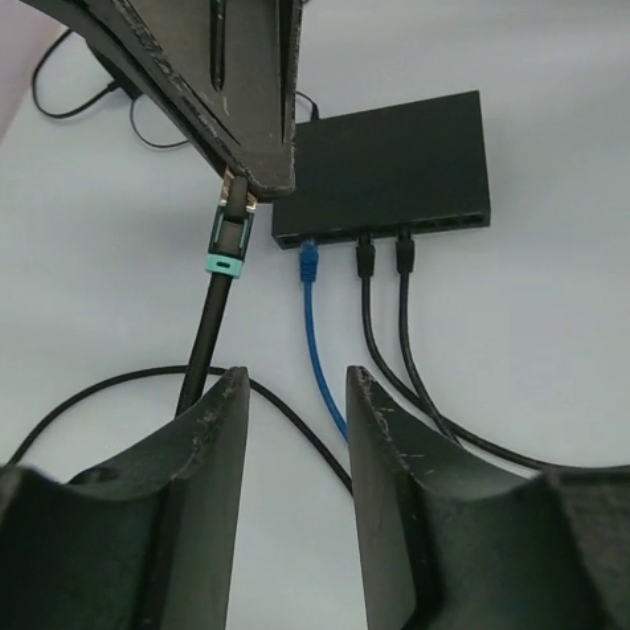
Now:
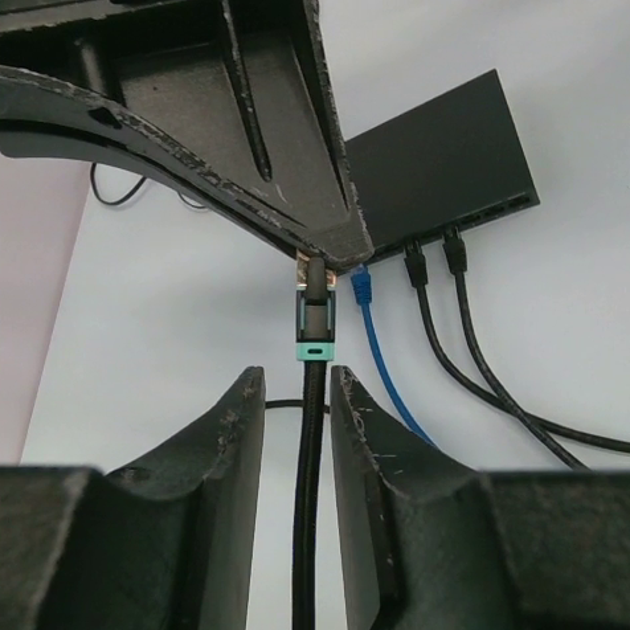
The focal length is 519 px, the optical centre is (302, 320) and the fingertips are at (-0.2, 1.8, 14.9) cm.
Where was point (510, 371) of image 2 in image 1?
[433, 374]
